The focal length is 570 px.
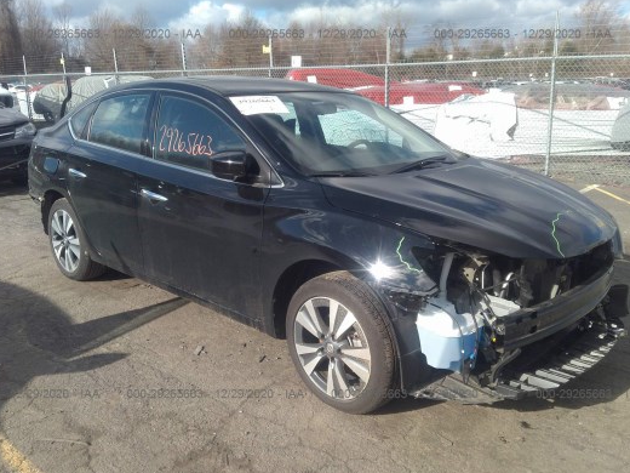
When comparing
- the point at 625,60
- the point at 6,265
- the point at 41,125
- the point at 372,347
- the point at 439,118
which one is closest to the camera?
the point at 372,347

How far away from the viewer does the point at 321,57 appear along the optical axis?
1580 cm

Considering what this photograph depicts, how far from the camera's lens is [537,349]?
305 centimetres

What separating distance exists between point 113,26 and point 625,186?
83.2ft

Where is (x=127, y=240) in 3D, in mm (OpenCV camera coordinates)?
(-1401, 32, 4311)

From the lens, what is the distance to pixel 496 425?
302cm

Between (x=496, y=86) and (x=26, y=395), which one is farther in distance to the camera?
(x=496, y=86)

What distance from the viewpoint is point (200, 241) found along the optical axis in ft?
12.2

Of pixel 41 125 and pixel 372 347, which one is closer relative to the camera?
pixel 372 347

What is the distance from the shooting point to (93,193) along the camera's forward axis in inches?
178

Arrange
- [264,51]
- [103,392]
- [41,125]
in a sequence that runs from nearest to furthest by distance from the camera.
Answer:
[103,392], [264,51], [41,125]

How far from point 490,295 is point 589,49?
31.8ft

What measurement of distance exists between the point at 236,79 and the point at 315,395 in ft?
7.97

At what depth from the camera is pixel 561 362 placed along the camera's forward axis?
3048mm

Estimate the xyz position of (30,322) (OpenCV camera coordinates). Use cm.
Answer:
(-215, 65, 436)

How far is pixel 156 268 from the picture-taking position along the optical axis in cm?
415

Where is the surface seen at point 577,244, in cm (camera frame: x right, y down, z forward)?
(137, 4, 297)

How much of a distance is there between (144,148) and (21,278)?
217 centimetres

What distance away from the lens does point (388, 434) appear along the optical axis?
116 inches

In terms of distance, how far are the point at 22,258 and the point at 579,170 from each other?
28.3ft

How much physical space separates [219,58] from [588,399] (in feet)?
55.8

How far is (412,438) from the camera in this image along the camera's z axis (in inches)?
115

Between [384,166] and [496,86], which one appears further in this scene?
[496,86]
